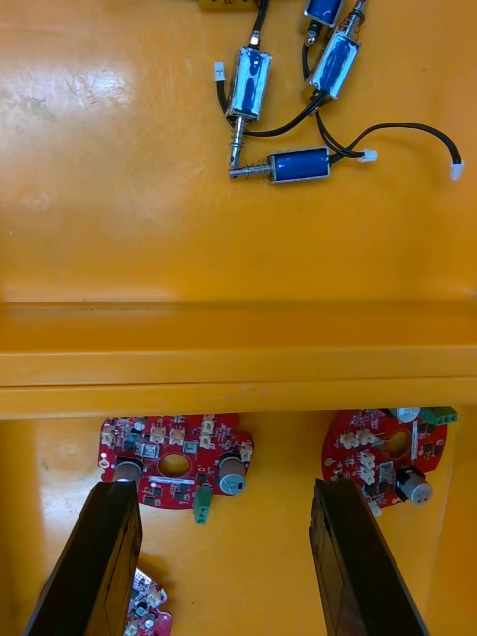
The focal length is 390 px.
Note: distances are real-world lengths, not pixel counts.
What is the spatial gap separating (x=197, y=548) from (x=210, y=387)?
0.535ft

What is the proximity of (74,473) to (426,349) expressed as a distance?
0.215 metres

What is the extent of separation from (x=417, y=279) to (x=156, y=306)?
15.4 cm

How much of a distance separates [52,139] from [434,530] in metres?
0.351

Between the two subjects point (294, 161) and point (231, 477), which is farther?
point (231, 477)

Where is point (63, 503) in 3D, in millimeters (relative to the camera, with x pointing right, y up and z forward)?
(-106, -125, 248)

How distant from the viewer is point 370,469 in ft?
0.797

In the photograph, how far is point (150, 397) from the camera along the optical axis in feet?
0.543

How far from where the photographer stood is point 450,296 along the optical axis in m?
0.235

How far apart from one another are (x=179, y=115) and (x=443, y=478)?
11.24 inches

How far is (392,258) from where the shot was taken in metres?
0.226

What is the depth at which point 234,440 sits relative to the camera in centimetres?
23.4

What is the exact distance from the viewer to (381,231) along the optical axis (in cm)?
22.2

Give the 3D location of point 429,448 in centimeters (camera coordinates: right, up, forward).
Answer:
(13.3, -9.3, 25.6)

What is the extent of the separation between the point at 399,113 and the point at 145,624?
352 millimetres

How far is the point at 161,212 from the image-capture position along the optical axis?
21.0 centimetres

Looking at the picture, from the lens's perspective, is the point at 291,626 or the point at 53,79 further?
the point at 291,626

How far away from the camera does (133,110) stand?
7.72 inches

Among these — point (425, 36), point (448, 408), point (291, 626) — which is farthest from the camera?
point (291, 626)

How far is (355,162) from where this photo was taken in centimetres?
21.1

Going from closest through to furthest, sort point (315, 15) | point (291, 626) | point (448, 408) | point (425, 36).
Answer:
point (315, 15) → point (425, 36) → point (448, 408) → point (291, 626)

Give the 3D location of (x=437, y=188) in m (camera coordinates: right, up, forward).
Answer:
(0.117, 0.068, 0.218)

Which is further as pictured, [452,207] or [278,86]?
[452,207]
